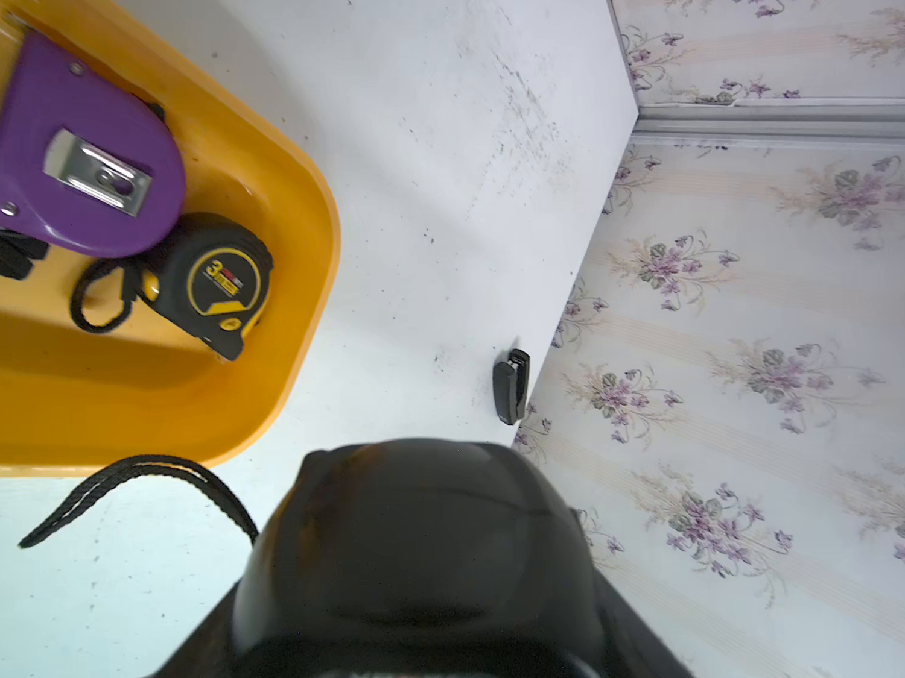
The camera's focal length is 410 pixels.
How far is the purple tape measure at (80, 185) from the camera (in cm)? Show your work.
Physical size: about 6.7 cm
Edge pixels: (60, 245), (115, 86)
Size in the image = sqrt((115 - 60)^2 + (245 - 86)^2) = 168 px
Distance from the camera = focal length * physical size / size in the image = 410 * 6.7 / 168 = 16.4 cm
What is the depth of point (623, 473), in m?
0.66
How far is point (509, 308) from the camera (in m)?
0.53
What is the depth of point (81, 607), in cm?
25.5
